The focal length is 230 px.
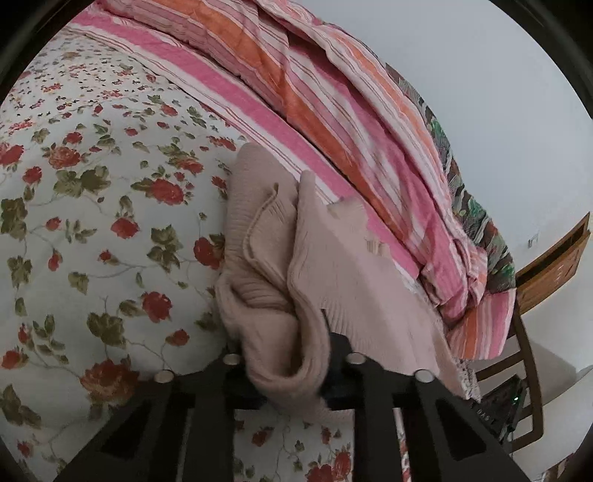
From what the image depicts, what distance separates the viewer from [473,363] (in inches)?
22.82

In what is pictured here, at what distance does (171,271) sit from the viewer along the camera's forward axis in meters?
0.098

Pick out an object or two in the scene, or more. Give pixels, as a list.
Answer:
- bed (93, 230)

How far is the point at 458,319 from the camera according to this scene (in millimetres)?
591

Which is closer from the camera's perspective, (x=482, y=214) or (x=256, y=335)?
(x=256, y=335)

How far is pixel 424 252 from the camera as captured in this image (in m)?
0.433

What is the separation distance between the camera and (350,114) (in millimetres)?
281

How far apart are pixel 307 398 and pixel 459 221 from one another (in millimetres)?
677

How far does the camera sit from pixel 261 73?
243mm

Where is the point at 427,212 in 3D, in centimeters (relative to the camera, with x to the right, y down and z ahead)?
(25.4, -8.6, 37.2)

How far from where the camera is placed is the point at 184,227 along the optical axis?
0.383ft

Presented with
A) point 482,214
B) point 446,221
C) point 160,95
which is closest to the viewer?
point 160,95

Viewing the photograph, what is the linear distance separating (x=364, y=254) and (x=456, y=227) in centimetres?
33.3

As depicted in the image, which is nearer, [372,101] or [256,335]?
[256,335]

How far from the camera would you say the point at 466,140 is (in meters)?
0.458

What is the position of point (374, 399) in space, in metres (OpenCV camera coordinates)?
(0.025, 0.044, 0.058)

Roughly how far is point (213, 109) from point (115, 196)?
7.18 inches

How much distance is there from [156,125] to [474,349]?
825 mm
